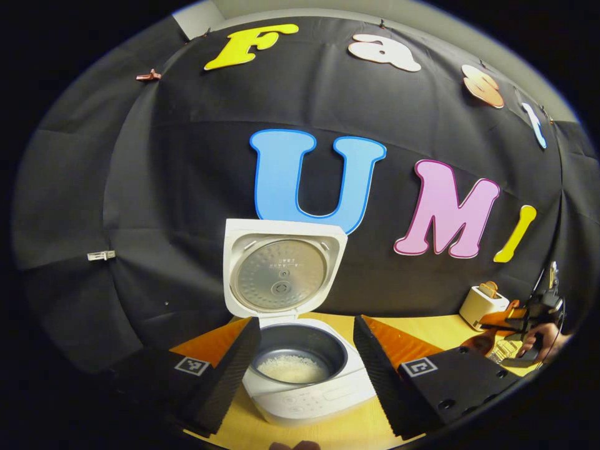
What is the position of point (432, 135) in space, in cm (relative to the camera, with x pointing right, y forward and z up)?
(35.2, 39.9, 27.7)

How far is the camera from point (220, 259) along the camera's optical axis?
0.591 metres

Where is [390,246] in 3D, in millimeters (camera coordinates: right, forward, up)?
(253, 518, -68)

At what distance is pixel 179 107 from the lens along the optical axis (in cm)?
44.1

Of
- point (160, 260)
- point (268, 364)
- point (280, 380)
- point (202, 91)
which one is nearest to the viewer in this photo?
point (280, 380)

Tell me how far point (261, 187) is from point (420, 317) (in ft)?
2.649

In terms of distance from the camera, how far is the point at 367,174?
1.495 ft

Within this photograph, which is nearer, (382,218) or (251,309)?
(251,309)

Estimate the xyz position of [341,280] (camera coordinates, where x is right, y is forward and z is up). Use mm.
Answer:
(126, 577, -191)

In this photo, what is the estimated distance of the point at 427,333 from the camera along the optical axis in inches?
21.51

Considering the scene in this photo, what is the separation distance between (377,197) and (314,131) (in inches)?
9.59

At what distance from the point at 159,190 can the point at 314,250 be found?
0.529 metres

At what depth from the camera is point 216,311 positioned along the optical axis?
697 mm

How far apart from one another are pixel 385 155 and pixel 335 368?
0.575 m

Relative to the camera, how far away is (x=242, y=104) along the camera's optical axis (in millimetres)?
432

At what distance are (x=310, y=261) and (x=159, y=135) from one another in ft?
2.096

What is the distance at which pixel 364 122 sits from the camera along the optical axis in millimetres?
419

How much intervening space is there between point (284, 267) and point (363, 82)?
1.845 feet

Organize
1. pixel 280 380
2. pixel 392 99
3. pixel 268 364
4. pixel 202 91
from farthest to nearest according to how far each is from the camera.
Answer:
1. pixel 202 91
2. pixel 392 99
3. pixel 268 364
4. pixel 280 380

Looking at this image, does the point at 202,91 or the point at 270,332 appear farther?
the point at 202,91

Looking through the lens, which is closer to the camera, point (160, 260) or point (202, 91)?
point (202, 91)

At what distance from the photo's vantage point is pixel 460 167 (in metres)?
0.409

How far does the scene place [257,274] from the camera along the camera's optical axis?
1.193ft
